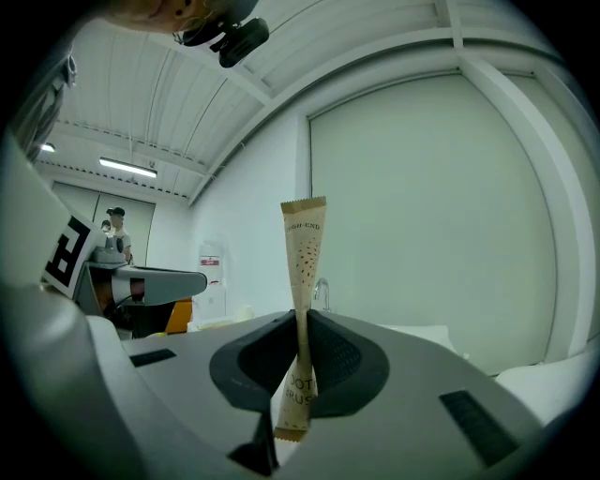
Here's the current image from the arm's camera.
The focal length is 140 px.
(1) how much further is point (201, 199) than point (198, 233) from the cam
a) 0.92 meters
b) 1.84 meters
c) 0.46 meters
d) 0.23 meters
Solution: c) 0.46 meters
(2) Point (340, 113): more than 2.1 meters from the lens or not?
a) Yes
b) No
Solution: b) No
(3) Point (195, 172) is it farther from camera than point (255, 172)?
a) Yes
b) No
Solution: a) Yes
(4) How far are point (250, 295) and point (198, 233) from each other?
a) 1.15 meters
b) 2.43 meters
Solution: b) 2.43 meters
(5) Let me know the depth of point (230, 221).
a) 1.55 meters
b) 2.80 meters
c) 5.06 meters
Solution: a) 1.55 meters
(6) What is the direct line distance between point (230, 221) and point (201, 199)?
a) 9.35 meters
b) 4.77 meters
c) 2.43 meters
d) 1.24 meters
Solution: c) 2.43 meters
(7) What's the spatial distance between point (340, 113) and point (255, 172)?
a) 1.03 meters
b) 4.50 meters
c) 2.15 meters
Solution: a) 1.03 meters
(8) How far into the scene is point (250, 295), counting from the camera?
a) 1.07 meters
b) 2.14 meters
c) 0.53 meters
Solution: a) 1.07 meters
